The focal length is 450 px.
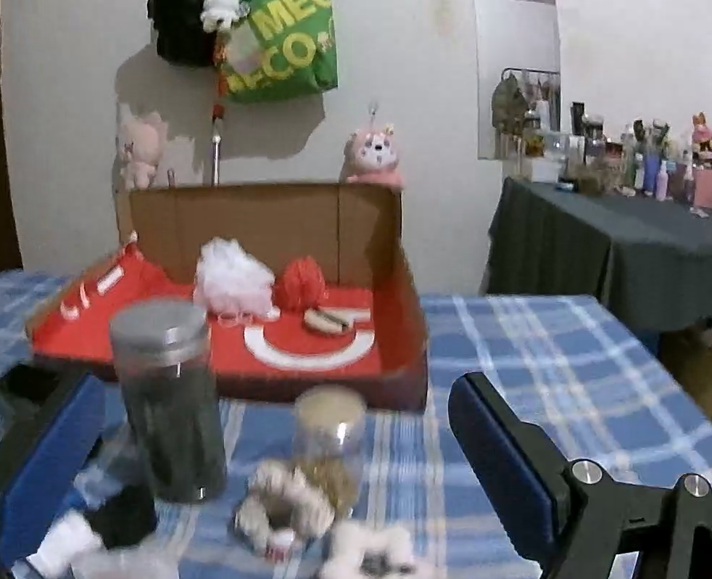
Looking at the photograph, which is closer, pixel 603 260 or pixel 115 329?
pixel 115 329

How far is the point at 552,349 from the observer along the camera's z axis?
1.464 feet

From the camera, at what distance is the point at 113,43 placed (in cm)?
118.6

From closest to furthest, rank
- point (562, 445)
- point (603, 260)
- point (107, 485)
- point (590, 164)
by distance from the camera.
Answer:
point (107, 485) → point (562, 445) → point (603, 260) → point (590, 164)

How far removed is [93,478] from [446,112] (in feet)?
4.353

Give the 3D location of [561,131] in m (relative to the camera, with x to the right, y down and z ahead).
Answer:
(0.701, -0.493, 1.306)

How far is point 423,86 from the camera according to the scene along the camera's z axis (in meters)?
1.266

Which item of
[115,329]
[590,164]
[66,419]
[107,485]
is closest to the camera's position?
[66,419]

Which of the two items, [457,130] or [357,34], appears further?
[457,130]

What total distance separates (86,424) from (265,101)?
4.117 feet

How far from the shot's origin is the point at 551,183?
4.146 ft

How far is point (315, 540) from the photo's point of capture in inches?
9.35

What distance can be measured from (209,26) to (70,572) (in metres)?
1.180

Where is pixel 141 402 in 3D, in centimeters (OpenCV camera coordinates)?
(-11.4, 6.4, 21.9)

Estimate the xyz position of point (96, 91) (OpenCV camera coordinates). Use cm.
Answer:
(-88.1, -68.8, 124.9)

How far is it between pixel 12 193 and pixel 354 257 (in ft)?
5.333

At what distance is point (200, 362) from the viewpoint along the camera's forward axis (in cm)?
22.9

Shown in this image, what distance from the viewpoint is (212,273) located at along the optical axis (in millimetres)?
482

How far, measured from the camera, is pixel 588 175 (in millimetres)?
1133

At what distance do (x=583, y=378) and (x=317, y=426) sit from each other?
0.294m

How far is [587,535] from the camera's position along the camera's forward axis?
0.058m

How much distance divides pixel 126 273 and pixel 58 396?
49.3 cm

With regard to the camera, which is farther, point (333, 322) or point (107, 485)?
point (333, 322)
